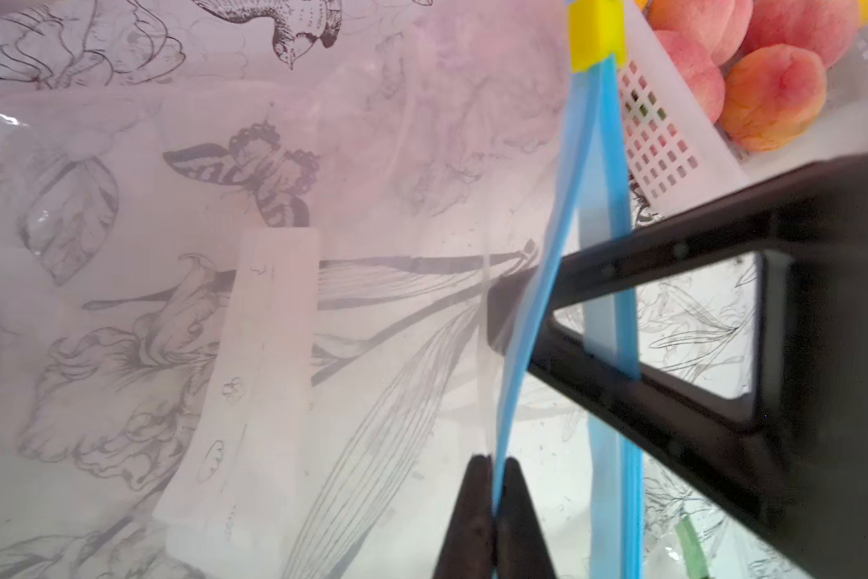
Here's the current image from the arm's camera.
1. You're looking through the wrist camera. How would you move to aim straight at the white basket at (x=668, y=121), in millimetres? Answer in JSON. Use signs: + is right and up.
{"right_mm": 93, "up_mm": 39}
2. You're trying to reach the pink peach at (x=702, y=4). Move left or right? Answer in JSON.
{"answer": "right"}
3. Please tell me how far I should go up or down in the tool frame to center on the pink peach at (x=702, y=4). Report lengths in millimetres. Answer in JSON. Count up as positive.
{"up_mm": 93}
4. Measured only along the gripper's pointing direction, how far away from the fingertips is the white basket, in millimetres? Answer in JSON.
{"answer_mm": 168}
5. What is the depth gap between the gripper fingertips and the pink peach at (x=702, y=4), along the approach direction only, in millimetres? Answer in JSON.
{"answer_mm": 264}
